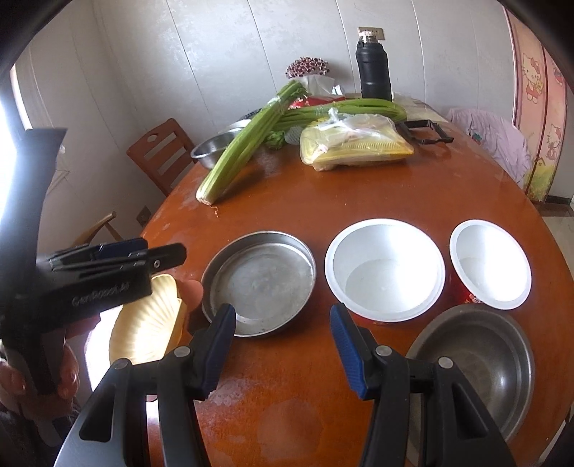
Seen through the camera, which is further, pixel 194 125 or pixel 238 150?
pixel 194 125

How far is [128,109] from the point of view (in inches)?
35.09

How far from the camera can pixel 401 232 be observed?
0.196 meters

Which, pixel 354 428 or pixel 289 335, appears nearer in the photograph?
pixel 354 428

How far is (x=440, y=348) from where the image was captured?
0.138 m

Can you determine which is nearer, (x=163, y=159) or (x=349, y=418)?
(x=349, y=418)

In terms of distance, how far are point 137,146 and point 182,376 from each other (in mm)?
1147

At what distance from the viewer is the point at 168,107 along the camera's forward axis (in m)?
0.955

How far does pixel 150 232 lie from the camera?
1.359 feet

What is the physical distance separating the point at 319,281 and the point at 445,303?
14.5 centimetres

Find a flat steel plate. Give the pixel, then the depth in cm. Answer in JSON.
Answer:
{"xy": [258, 280], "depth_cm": 26.0}

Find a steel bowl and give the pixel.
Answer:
[477,362]

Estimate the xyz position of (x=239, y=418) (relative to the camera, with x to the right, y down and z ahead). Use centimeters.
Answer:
(-4.2, 15.6, 15.9)

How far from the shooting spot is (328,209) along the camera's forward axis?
0.318 metres

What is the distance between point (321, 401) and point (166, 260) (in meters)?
0.174

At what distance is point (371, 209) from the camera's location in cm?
29.6

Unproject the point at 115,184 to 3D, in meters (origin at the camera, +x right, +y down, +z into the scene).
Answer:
(-0.927, -0.365, 0.897)

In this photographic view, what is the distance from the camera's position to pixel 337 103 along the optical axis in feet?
1.470

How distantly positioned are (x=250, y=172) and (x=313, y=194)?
7.11 inches
